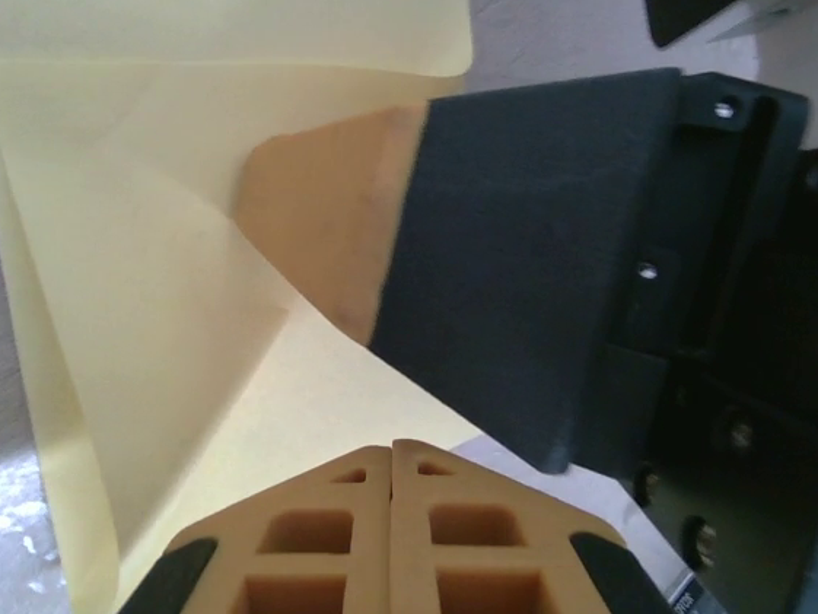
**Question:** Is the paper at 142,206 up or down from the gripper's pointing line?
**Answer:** up

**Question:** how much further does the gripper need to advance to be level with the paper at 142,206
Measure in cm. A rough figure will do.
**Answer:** 2

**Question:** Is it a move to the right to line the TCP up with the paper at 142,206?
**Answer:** nope

